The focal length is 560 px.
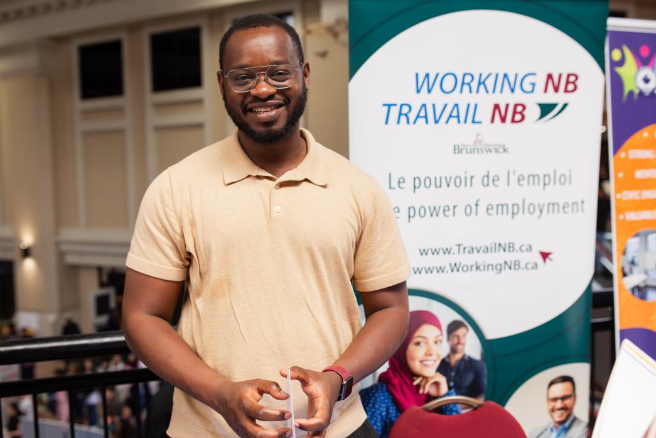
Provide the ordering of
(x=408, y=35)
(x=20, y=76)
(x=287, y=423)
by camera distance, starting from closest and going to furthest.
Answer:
(x=287, y=423) < (x=408, y=35) < (x=20, y=76)

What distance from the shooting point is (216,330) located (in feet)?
4.12

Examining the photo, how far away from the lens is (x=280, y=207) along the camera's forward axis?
4.11 ft

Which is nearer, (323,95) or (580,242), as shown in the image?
(580,242)

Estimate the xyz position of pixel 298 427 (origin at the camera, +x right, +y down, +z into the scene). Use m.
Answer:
(-0.05, 0.38, 1.02)

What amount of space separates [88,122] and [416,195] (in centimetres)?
1028

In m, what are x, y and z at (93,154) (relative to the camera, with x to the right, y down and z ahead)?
(-4.54, -1.24, 10.85)

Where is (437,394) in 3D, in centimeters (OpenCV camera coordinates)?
(39, 63, 202)

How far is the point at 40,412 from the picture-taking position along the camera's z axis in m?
8.29

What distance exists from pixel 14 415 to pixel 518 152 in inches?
270

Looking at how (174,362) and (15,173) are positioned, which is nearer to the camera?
(174,362)

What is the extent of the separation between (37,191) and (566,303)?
36.7 feet

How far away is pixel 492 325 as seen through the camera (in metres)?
2.06

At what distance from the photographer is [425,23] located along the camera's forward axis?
1.91 m

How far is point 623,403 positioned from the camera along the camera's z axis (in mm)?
1118

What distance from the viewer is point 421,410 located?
1.64 metres

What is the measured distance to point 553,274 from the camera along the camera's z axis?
81.6 inches

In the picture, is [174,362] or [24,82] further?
[24,82]

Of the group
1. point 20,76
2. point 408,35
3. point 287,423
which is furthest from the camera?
point 20,76

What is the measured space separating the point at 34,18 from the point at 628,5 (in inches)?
406

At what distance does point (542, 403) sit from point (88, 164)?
10563 millimetres

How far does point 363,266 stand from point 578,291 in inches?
44.4

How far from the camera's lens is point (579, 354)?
6.97ft
